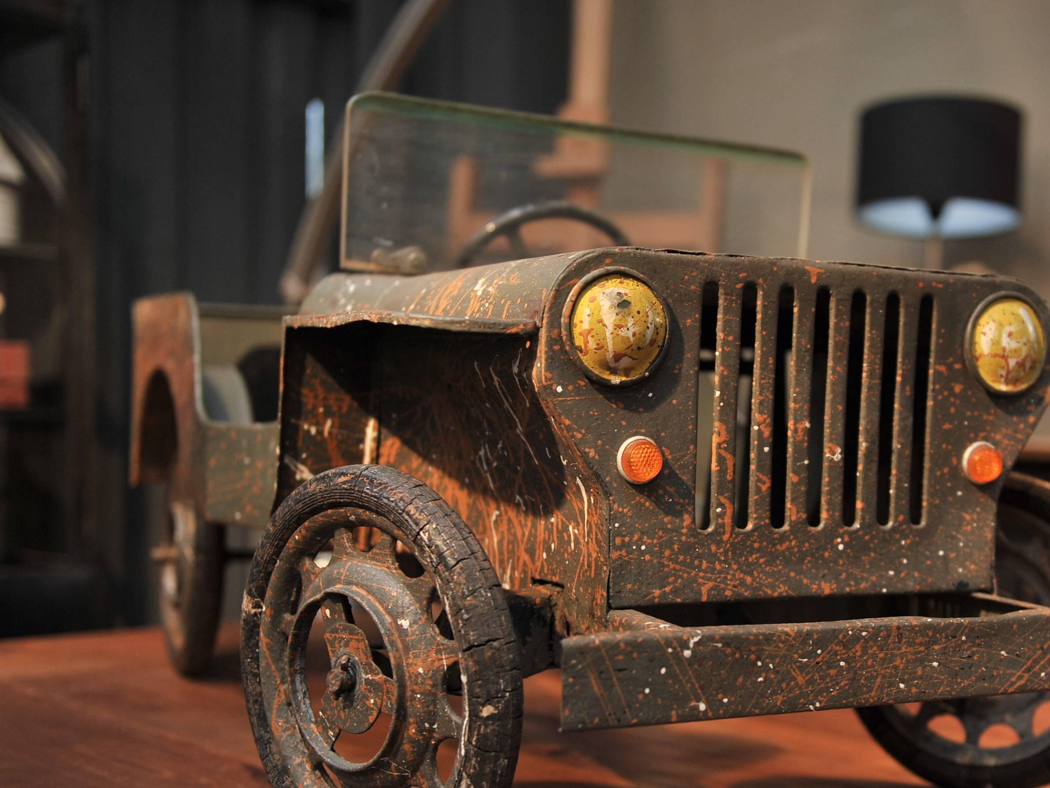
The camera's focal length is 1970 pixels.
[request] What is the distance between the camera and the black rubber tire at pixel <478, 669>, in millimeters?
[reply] roughly 1117mm
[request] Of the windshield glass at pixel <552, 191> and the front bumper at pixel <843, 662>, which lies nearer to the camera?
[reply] the front bumper
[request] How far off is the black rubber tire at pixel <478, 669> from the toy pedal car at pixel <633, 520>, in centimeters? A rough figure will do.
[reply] roughly 14cm
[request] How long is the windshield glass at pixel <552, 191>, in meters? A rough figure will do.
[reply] roughly 0.38m
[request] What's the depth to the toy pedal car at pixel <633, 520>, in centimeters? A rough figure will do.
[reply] roughly 120cm
